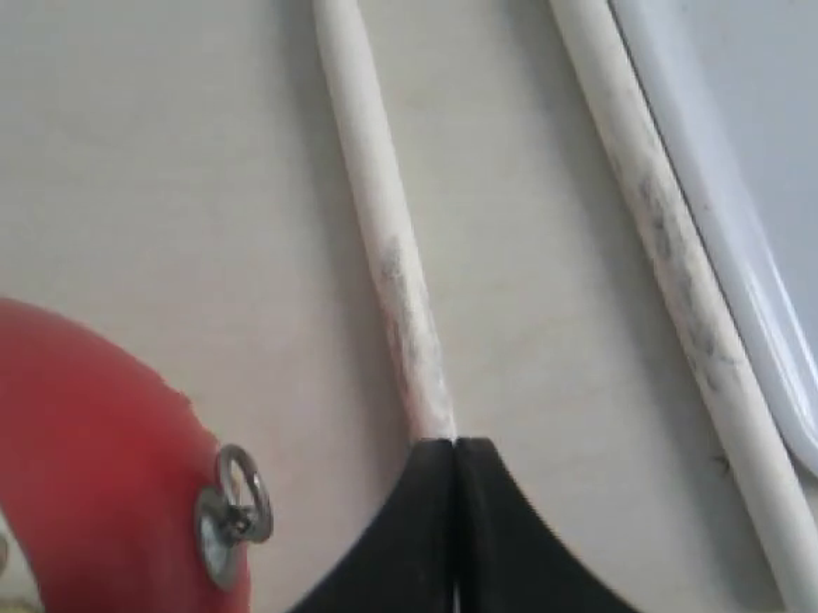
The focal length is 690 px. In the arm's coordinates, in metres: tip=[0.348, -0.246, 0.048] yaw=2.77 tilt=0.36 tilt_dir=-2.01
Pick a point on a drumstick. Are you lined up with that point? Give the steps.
Drumstick: at (780, 515)
Going straight down, the gripper lands at: (446, 424)
Gap right in the image ≈ 0.088 m
Gap up in the image ≈ -0.023 m
Image right, in the arm's axes = (cos(yaw), sin(yaw)) = (cos(2.77), sin(2.77)) = (-0.932, 0.363)
Image up, in the arm's axes = (-sin(yaw), cos(yaw)) = (-0.363, -0.932)
Move = gap right × image right + gap up × image up = 0.088 × (-0.932, 0.363) + (-0.023) × (-0.363, -0.932) = (-0.074, 0.053) m
Target = tip + move = (0.348, -0.246) + (-0.074, 0.053) = (0.274, -0.193) m
Length of the move = √((-0.074)² + 0.053²) = 0.091 m
Lined up (within 0.02 m)? 0.091 ≥ 0.02, so no
